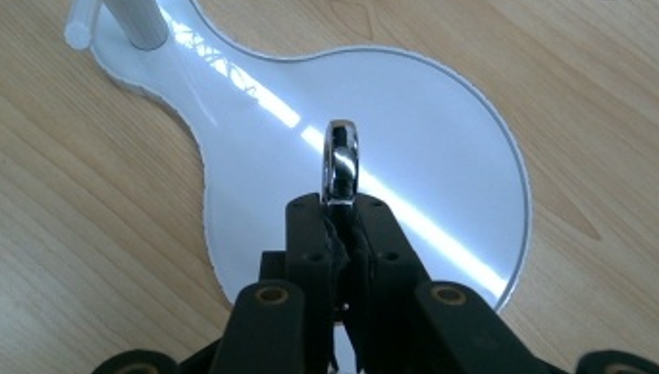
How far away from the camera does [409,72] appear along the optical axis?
0.749 ft

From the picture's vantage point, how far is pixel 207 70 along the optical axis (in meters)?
0.212

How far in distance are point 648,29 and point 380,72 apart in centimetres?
16.6

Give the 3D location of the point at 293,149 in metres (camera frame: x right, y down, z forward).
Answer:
(-0.019, -0.019, 0.217)

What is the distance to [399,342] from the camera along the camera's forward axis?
0.080 metres

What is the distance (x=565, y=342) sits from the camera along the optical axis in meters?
0.239

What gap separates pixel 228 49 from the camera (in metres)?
0.215

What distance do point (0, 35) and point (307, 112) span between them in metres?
0.165

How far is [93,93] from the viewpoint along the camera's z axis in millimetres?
212

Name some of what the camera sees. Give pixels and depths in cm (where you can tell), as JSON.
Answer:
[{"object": "shiny silver ring", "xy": [340, 162]}, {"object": "upright post", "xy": [130, 6], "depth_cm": 16.9}]

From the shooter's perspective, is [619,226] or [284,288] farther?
[619,226]

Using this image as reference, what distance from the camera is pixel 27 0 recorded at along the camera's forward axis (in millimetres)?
211

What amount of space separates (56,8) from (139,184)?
10.3 cm

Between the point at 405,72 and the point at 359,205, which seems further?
the point at 405,72

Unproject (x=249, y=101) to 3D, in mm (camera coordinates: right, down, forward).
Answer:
(-41, -44, 215)

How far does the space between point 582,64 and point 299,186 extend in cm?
17.9

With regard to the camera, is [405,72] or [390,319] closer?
[390,319]

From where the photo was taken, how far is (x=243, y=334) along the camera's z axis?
0.061 m
